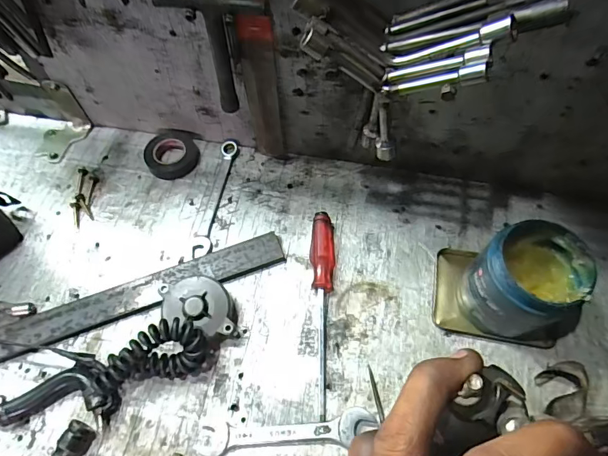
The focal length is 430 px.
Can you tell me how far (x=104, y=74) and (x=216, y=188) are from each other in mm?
192

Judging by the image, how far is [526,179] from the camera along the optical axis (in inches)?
21.59

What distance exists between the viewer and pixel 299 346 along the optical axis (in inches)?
18.16

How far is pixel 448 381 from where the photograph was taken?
17.3cm

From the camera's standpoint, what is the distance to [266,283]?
498 mm

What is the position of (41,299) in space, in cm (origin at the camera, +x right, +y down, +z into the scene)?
(-30.3, 8.3, 49.2)

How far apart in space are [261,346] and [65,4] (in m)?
0.41

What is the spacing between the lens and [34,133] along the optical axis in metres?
0.62

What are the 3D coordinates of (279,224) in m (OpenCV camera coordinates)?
(-0.030, -0.005, 0.537)

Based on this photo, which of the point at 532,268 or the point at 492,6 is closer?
the point at 492,6

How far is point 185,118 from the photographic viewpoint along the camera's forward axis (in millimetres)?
570

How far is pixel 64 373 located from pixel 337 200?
363mm

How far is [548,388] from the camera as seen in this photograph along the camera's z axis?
435 millimetres

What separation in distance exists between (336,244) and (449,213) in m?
0.15

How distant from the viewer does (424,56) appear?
1.118 feet

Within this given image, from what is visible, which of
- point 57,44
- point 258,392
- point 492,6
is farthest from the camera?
point 57,44

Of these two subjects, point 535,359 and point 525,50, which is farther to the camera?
point 535,359

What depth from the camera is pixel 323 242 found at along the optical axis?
0.50m

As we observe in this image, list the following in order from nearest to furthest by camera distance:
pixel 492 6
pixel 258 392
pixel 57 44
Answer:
pixel 492 6 < pixel 258 392 < pixel 57 44

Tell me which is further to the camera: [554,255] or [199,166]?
[199,166]

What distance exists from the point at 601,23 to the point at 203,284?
430 millimetres

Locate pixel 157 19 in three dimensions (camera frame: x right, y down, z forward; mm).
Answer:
(-149, -213, 442)

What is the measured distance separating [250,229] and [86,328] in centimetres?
21.5
